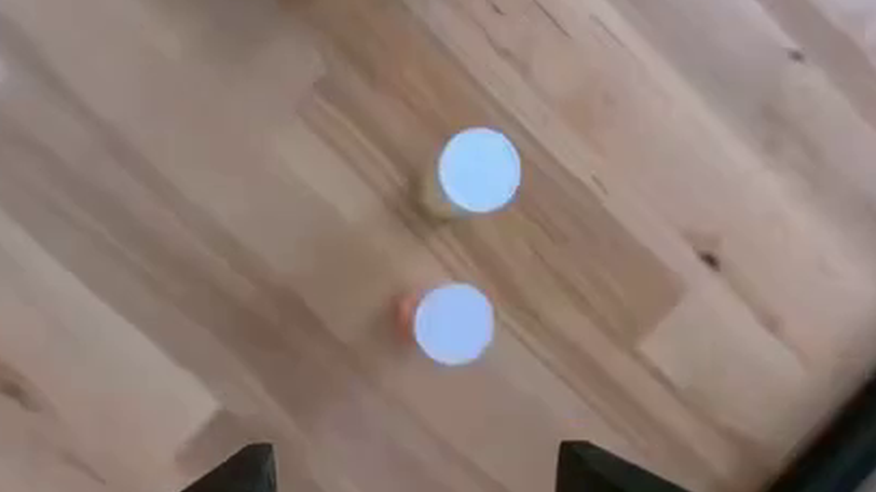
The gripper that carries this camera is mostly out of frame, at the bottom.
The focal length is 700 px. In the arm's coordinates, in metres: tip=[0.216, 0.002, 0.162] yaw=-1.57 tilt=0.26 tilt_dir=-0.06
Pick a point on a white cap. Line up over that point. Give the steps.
White cap: at (456, 320)
Going straight down, the gripper lands at: (381, 354)
Gap right in the image ≈ 0.021 m
Gap up in the image ≈ 0.017 m
Image right, in the arm's axes = (cos(yaw), sin(yaw)) = (cos(-1.57), sin(-1.57)) = (0.001, -1.000)
Image up, in the arm's axes = (-sin(yaw), cos(yaw)) = (1.000, 0.001)
Move = gap right × image right + gap up × image up = 0.021 × (0.001, -1.000) + 0.017 × (1.000, 0.001) = (0.017, -0.021) m
Target = tip + move = (0.216, 0.002) + (0.017, -0.021) = (0.233, -0.019) m
Length of the move = √(0.017² + (-0.021)²) = 0.027 m
Lined up already (within 0.02 m)? 0.027 ≥ 0.02, so no
